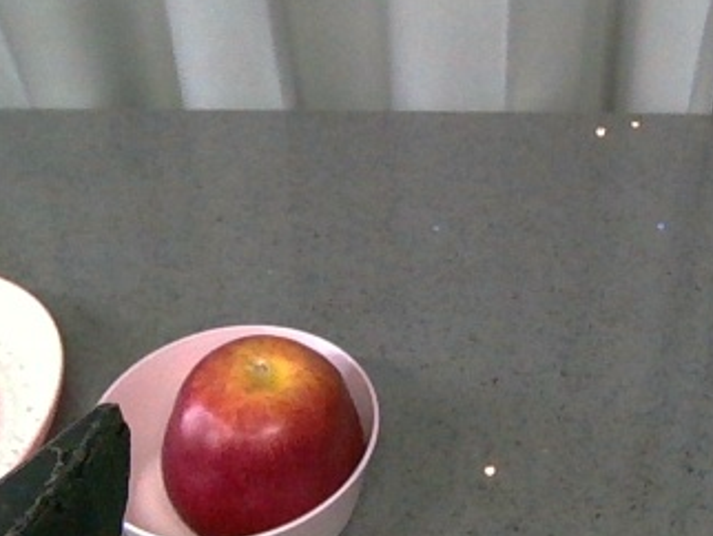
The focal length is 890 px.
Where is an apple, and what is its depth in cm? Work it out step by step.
Pixel: (266, 437)
Edges: (164, 479), (346, 388)
Size in pixels = sqrt((346 - 164)^2 + (479 - 388)^2) = 203 px
Physical size: about 8.1 cm
Distance from the camera = focal length * physical size / size in pixels = 890 * 8.1 / 203 = 35.5 cm
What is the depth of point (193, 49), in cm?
71.9
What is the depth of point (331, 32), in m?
0.722
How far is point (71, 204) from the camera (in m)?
0.612
